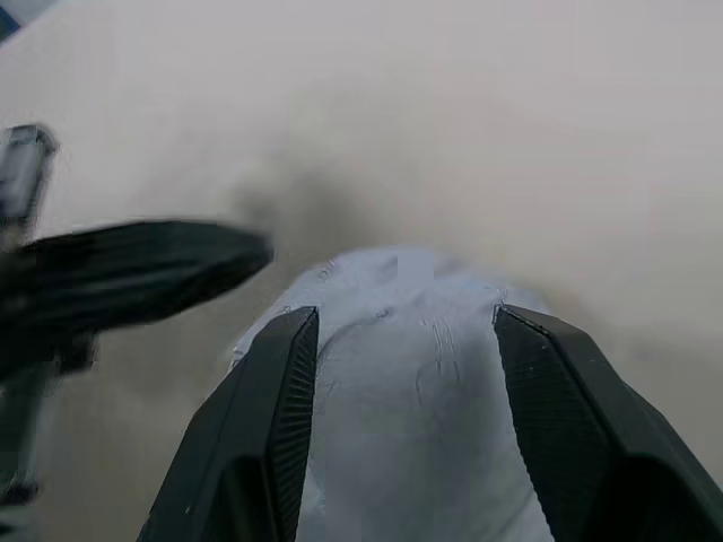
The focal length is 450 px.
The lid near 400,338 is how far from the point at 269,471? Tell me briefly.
My estimate is 46 millimetres.
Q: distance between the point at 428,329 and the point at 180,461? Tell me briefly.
Best guess: 58 millimetres.
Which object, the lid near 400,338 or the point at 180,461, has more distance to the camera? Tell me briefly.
That would be the lid near 400,338.
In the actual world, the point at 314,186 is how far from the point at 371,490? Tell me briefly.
Straight line: 147 millimetres.
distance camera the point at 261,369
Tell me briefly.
72 millimetres from the camera.
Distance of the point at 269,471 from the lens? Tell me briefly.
It's about 61 millimetres away.
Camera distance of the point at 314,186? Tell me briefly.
Approximately 209 millimetres.
